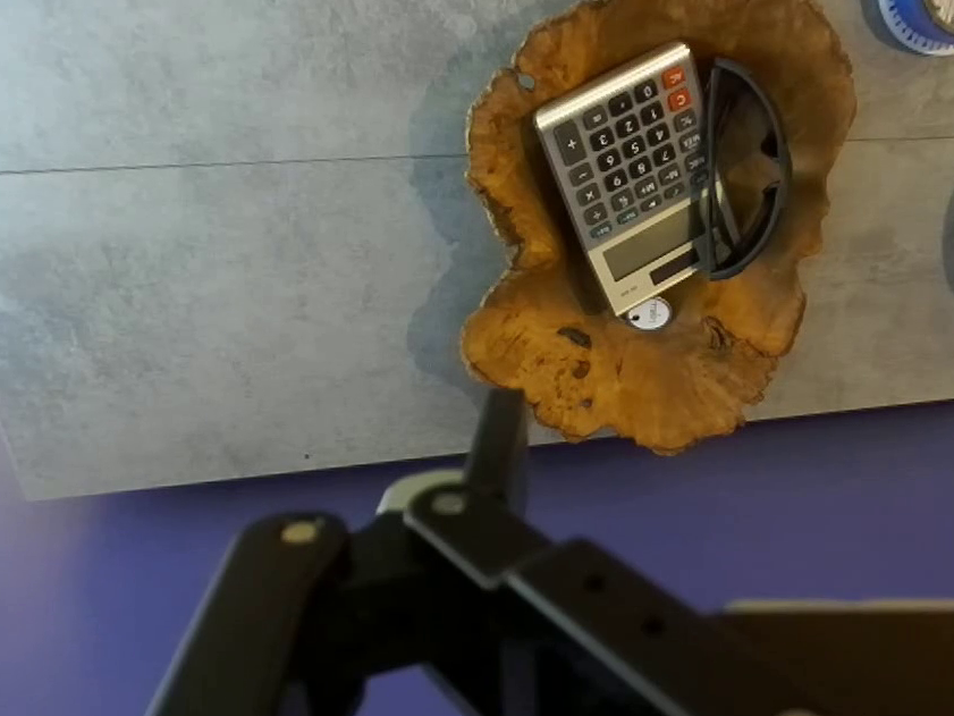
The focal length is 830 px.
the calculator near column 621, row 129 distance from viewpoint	487 millimeters
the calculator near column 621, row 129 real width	93 millimeters
